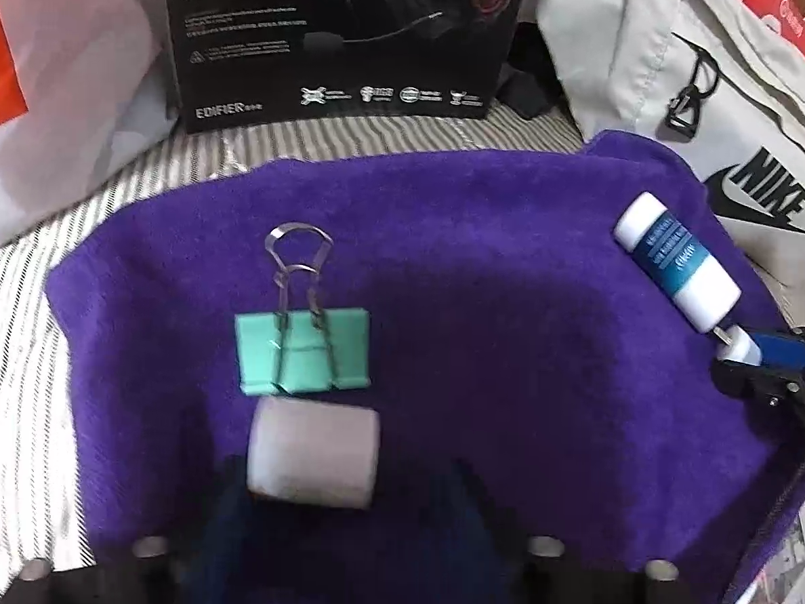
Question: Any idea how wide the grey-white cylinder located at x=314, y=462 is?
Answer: Approx. 3.3 centimetres.

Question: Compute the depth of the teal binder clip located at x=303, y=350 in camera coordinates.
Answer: Approx. 13.0 centimetres.

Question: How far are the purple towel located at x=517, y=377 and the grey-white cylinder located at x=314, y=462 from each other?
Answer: Approx. 8.7 centimetres.

